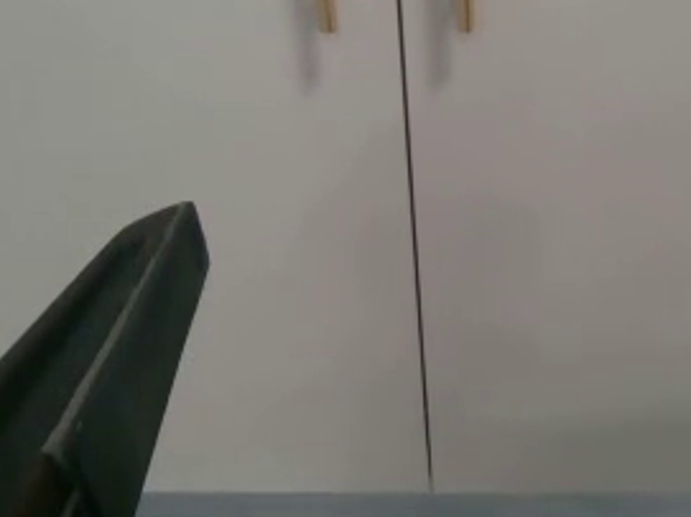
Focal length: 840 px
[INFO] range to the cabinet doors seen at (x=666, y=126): 47.1 centimetres
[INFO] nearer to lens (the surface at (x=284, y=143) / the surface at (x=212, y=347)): the surface at (x=284, y=143)
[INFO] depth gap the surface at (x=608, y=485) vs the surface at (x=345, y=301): 8.9 centimetres
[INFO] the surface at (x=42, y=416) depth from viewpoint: 8.9 centimetres
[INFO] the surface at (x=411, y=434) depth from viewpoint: 65.8 centimetres
